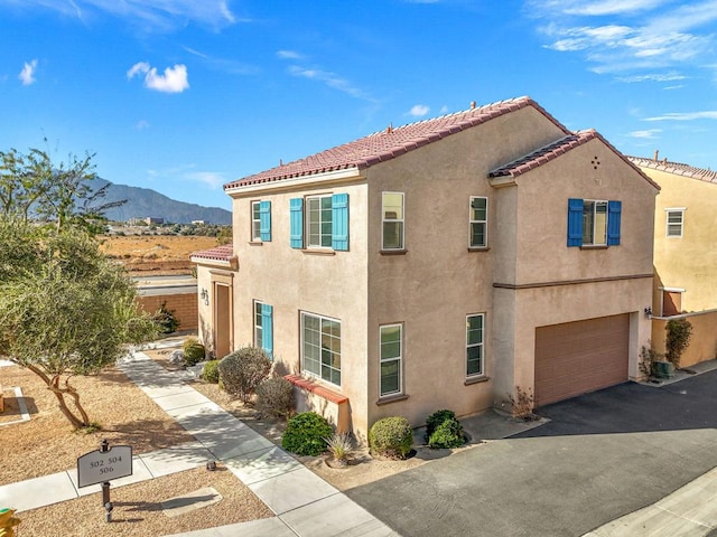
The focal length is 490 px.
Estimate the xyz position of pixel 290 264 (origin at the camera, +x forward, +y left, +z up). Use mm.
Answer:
(14711, 2046, 118)

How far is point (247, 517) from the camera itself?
879cm

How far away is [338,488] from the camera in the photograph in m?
9.88

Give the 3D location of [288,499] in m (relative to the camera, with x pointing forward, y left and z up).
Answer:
(9.40, 1.35, -4.46)

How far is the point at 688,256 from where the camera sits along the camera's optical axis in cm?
2314

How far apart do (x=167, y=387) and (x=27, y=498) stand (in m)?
7.33

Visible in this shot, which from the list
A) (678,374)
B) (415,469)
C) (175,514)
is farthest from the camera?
(678,374)

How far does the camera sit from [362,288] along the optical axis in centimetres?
1170

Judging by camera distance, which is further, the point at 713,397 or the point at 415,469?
the point at 713,397

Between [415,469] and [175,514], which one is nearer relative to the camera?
[175,514]

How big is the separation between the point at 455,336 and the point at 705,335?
13.6m

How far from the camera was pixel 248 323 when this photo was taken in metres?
17.4

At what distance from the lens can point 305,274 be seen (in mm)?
13984

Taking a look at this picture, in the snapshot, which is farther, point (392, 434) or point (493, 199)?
point (493, 199)

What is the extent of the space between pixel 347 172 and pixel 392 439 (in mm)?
6298

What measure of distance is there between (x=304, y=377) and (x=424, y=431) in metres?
3.76

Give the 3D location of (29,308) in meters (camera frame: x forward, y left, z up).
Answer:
(10.08, 6.80, -0.82)

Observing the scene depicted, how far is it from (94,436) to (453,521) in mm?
9147

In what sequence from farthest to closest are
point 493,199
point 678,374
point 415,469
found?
point 678,374 → point 493,199 → point 415,469

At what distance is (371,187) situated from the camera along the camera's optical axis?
11.6m

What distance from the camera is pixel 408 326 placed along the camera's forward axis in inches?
485

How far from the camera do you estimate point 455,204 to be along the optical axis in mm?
13109

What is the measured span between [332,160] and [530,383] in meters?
8.66
